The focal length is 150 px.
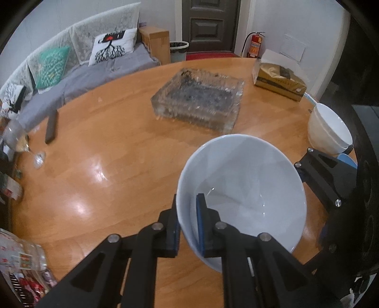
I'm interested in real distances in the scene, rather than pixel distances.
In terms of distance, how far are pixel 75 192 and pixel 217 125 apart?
26.5cm

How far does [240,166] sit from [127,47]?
3.944ft

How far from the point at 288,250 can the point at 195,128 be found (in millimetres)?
225

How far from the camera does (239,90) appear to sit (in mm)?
247

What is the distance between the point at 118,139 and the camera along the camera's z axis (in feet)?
0.79

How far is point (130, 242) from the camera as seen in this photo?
0.07 meters

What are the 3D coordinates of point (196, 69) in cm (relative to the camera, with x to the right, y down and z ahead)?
(1.7, -21.1, 29.1)

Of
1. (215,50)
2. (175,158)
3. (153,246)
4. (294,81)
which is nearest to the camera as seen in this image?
(153,246)

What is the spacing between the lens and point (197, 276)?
13.5 centimetres

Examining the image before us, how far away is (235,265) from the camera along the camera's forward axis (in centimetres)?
4.9

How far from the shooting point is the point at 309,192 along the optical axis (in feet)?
0.61

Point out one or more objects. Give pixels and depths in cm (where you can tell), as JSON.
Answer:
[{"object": "round wooden table", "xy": [107, 166], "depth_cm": 21.1}, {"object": "large glass ashtray", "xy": [199, 102]}, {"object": "white bowl", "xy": [244, 189], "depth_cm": 15.0}, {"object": "tissue box", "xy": [279, 80], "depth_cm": 29.3}]

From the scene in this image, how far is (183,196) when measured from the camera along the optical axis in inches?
3.95

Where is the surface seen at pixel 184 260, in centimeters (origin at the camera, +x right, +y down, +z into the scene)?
(-0.5, 12.2, 14.6)

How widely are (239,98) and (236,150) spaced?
0.493 ft

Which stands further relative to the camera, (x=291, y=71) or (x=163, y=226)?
(x=291, y=71)

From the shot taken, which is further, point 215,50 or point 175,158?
point 215,50

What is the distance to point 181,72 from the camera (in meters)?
0.28
